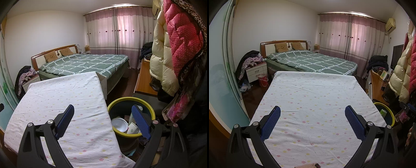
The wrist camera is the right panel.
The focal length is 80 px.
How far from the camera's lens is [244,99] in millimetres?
1218

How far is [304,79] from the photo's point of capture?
51.9 cm

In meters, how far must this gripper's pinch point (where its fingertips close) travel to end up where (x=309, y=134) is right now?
0.149

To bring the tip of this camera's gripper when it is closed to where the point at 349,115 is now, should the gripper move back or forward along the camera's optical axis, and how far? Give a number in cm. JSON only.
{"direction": "back", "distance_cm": 3.6}

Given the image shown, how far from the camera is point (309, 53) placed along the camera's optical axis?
268.4 cm

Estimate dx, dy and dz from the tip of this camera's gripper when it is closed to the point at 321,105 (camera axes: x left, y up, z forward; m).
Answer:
(-0.042, -0.053, 0.208)

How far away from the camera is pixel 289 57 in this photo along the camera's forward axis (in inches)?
76.09

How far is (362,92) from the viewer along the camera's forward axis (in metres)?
0.448

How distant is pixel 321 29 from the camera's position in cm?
294.9

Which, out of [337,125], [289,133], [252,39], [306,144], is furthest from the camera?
[252,39]

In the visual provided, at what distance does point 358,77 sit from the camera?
2.633 m

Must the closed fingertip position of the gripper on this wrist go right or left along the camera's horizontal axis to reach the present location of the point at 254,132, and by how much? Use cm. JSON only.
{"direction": "left", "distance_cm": 5.2}

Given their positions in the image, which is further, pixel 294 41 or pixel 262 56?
pixel 294 41

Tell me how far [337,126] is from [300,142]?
13.9cm

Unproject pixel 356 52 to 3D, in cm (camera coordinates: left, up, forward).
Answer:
(-166.5, 121.0, 245.9)

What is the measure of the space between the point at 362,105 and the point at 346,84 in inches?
8.11

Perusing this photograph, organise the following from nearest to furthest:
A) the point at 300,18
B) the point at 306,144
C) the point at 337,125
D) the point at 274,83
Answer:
the point at 306,144 → the point at 337,125 → the point at 274,83 → the point at 300,18

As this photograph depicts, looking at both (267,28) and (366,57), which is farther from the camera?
(366,57)

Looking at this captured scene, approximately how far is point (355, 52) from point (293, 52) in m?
2.215

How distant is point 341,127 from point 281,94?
1.014 ft

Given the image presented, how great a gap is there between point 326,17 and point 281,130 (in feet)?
13.110

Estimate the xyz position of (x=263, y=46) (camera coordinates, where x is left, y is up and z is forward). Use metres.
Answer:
(1.333, 1.068, 1.735)

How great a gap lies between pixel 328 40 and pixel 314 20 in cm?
119.0

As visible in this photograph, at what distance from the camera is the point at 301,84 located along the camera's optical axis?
1.566ft

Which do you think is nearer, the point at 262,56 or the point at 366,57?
the point at 262,56

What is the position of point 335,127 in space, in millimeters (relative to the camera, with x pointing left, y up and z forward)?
(-84, -149, 243)

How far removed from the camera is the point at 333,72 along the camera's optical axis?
118.4 centimetres
